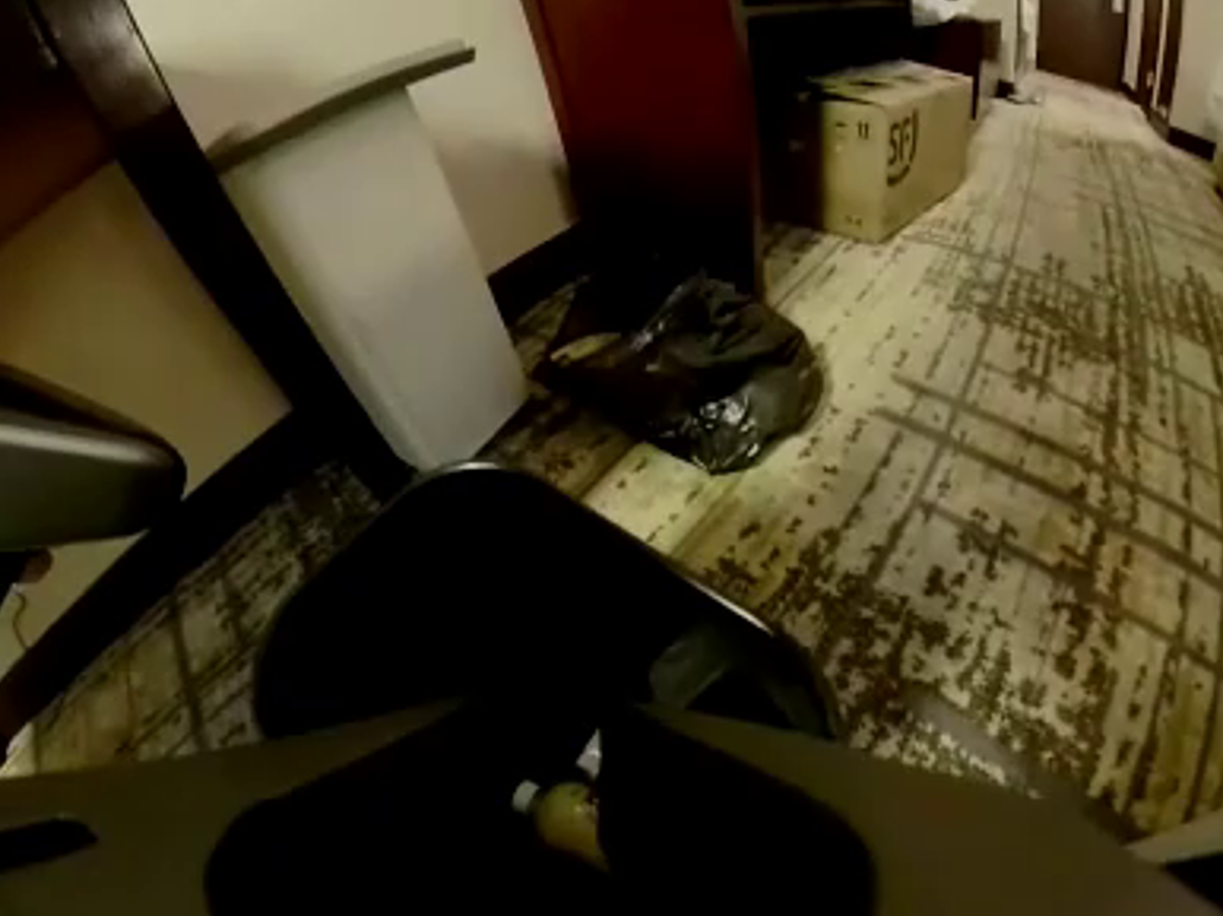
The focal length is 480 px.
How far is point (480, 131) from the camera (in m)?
0.800
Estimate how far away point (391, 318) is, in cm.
57.9
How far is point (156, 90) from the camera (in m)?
0.175
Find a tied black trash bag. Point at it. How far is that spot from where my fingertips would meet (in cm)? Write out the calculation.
Where the fingertips would meet: pixel (516, 677), depth ≈ 10.7 cm
Tied black trash bag: pixel (711, 372), depth ≈ 58.1 cm
Ahead = object depth − fingertip depth = 58.1 − 10.7 = 47.4 cm
Right of the fingertips ≈ 21.5 cm
Down from the fingertips ≈ -15.5 cm
Distance = √(ahead² + right² + down²) = √(47.4² + 21.5² + (-15.5)²) = 54.3 cm
